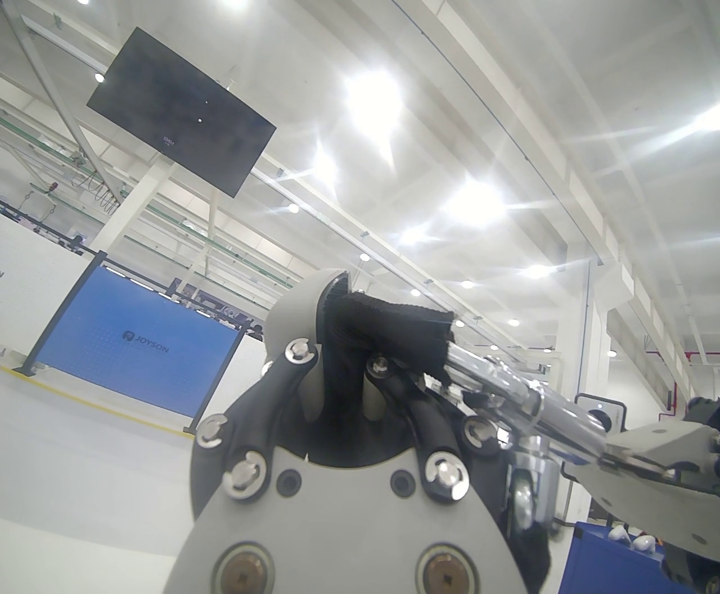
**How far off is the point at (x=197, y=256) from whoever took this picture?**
The estimated depth of the point at (x=197, y=256) from the camera is 8.0 m.

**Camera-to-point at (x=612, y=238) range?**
The point at (x=612, y=238) lies at roughly 6.3 m from the camera.

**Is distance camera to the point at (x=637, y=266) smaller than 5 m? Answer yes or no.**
no

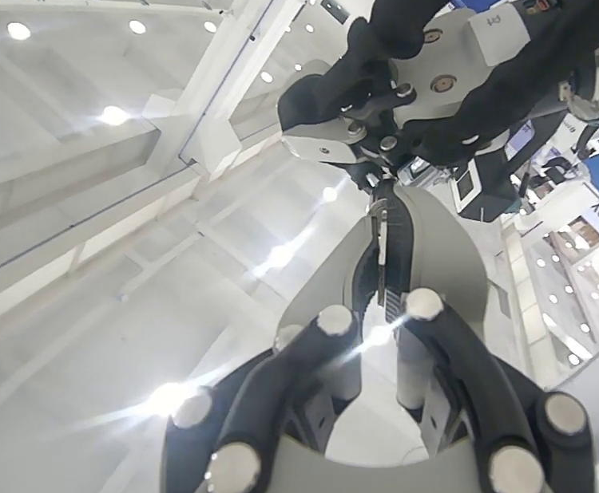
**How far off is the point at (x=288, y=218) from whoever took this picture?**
The estimated depth of the point at (x=288, y=218) from the camera is 6.7 m.

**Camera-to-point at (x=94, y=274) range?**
The point at (x=94, y=274) lies at roughly 5.4 m from the camera.

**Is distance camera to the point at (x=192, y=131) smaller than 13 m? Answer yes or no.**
yes

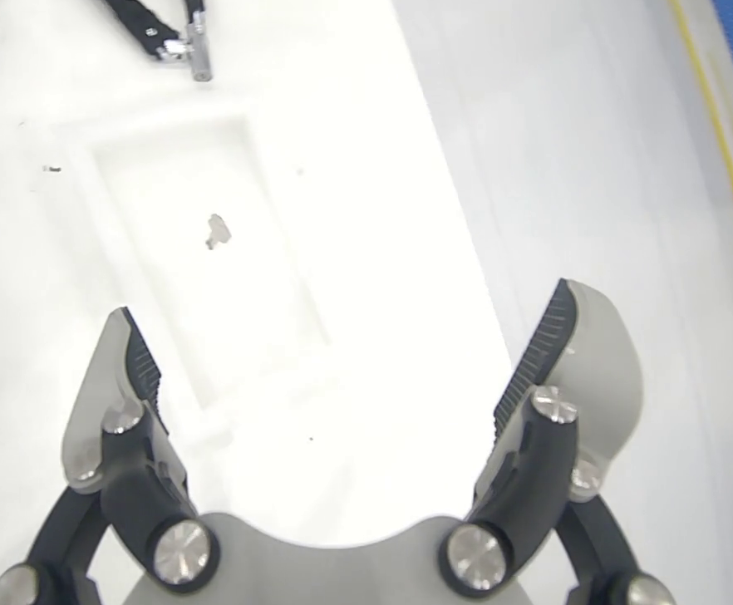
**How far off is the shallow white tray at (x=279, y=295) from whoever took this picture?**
The estimated depth of the shallow white tray at (x=279, y=295) from the camera is 0.4 m.

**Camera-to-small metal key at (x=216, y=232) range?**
The small metal key at (x=216, y=232) lies at roughly 0.3 m from the camera.

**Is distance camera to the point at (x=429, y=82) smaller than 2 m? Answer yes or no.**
yes

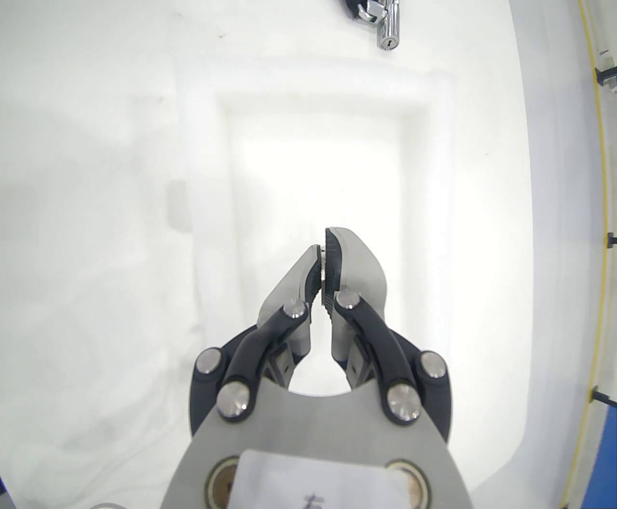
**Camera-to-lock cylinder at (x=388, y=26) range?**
The lock cylinder at (x=388, y=26) lies at roughly 0.2 m from the camera.

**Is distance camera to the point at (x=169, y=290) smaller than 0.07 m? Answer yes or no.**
no

